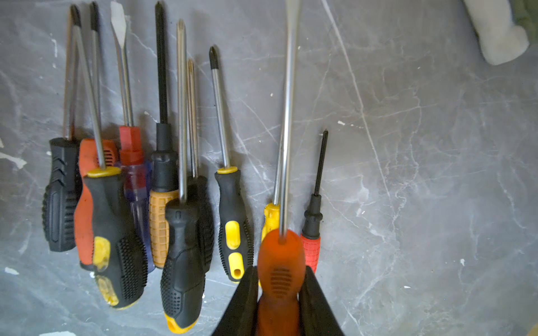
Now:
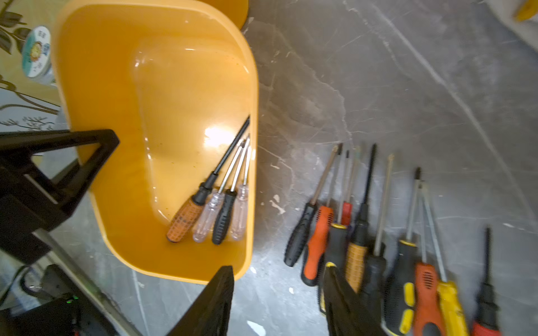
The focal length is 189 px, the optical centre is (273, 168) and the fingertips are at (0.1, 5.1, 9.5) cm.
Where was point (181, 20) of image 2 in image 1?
out of view
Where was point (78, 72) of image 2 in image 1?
out of view
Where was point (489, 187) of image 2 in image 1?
[325, 75]
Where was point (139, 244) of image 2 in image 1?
out of view
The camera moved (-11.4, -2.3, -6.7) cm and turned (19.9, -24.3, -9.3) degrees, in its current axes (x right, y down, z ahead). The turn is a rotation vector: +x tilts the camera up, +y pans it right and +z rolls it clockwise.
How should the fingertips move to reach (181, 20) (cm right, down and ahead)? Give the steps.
In image 1: out of view, so can't triangulate
Depth ≈ 15.7 cm
Right of the camera ≈ -7.6 cm
Down from the camera ≈ -11.5 cm
From the fingertips = (right, down, depth) - fingertips = (-7.6, -11.5, 15.7) - (0.1, 5.1, 9.5) = (-7.7, -16.6, 6.2) cm
Between the fingers? no
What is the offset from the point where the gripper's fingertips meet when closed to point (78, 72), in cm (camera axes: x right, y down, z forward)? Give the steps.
In image 1: out of view, so can't triangulate
Depth ≈ 16.6 cm
Right of the camera ≈ -17.2 cm
Down from the camera ≈ -7.9 cm
From the fingertips = (right, down, depth) - fingertips = (-17.2, -7.9, 16.6) - (0.1, 5.1, 9.5) = (-17.3, -13.0, 7.1) cm
Between the fingers? no
